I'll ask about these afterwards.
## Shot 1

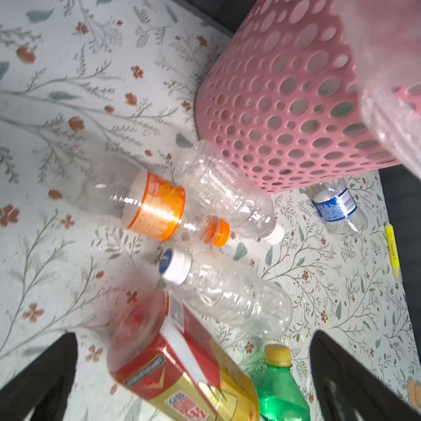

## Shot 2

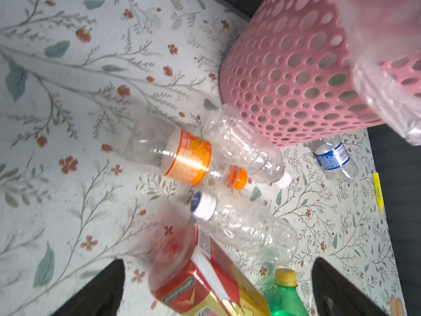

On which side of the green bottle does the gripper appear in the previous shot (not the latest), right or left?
left
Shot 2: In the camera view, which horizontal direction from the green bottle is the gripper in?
left
